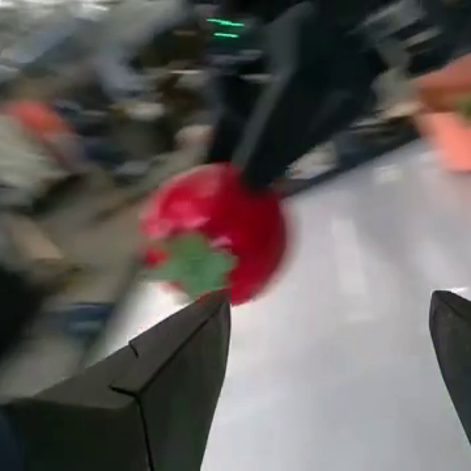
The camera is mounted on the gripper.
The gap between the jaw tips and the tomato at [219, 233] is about 88 millimeters.
